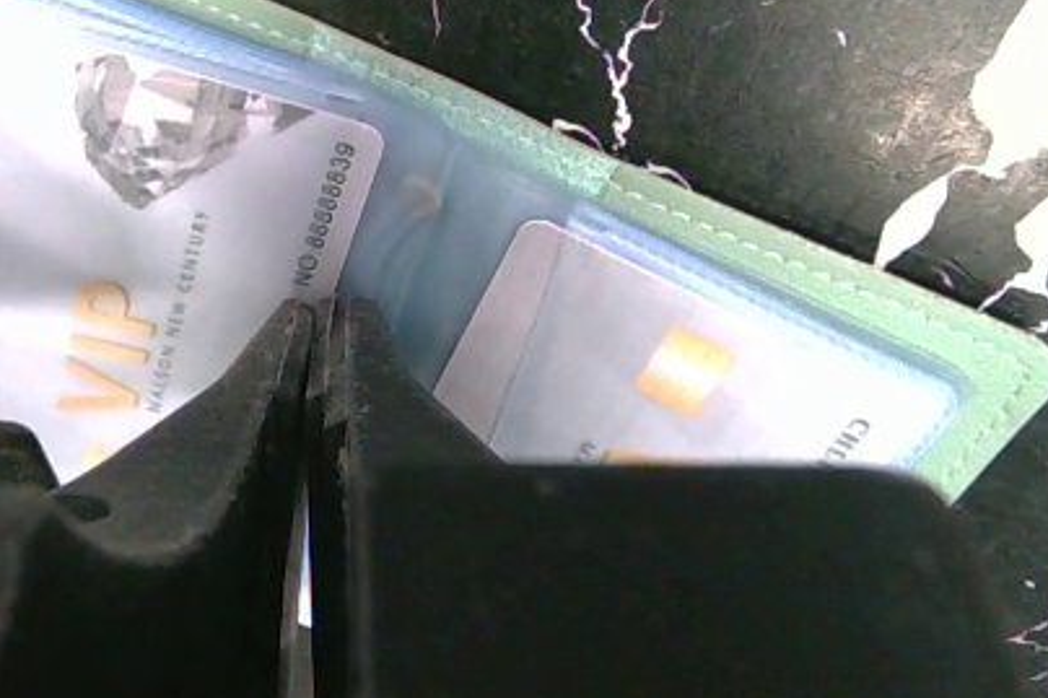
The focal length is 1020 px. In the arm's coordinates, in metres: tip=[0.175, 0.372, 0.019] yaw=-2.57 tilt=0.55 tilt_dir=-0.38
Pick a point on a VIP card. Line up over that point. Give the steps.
VIP card: at (112, 255)
Going straight down, the gripper lands at: (328, 300)
Error right in the picture: about -0.029 m
Error up in the picture: about 0.008 m
Picture right, in the arm's axes = (cos(yaw), sin(yaw)) = (cos(-2.57), sin(-2.57)) = (-0.841, -0.541)
Picture up, in the arm's axes = (-sin(yaw), cos(yaw)) = (0.541, -0.841)
Move = error right * picture right + error up * picture up = -0.029 * (-0.841, -0.541) + 0.008 * (0.541, -0.841) = (0.029, 0.009) m
Goal = tip + move = (0.175, 0.372) + (0.029, 0.009) = (0.204, 0.381) m
Distance to move = sqrt(0.029^2 + 0.009^2) = 0.030 m
Lined up already (within 0.02 m)? 0.030 >= 0.02, so no
